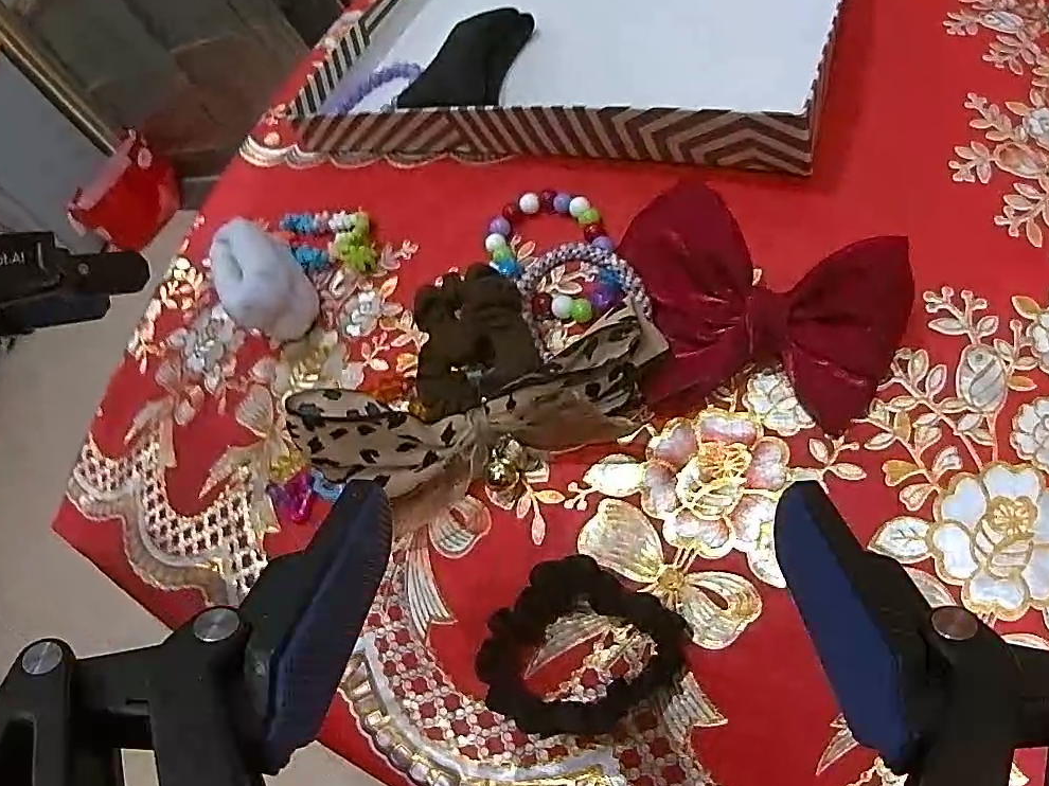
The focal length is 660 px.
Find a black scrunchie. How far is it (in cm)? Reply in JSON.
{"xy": [564, 587], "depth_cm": 21.1}
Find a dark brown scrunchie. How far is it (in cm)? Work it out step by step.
Pixel: (481, 347)
Edge pixels: (418, 354), (524, 320)
Apparent span = √((524 - 418)² + (354 - 320)²) = 111 px
Real span ≈ 4.6 cm
Distance = focal length · real span / apparent span = 660 · 4.6 / 111 = 27.4 cm
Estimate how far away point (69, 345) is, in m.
2.033
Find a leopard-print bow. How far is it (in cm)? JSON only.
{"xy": [587, 395], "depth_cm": 22.3}
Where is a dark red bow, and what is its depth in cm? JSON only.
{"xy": [834, 333], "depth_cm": 20.8}
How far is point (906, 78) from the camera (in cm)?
27.4
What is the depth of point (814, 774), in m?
0.154
